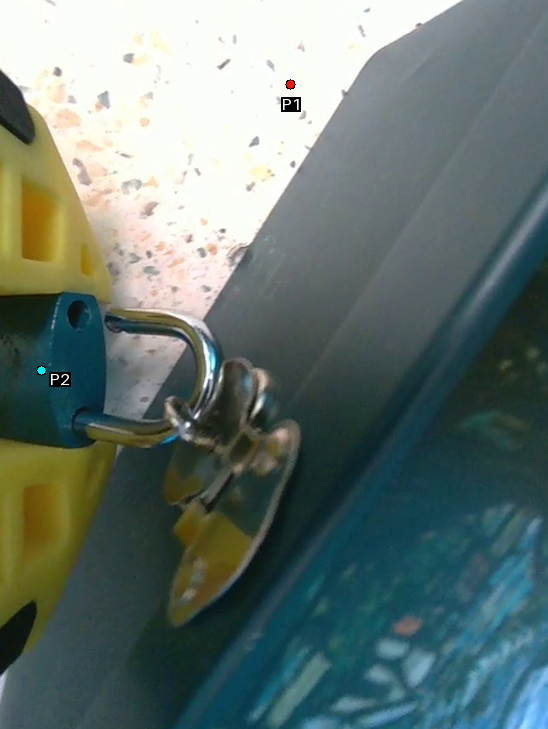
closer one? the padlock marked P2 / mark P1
padlock marked P2
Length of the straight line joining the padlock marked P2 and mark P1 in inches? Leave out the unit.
2.9
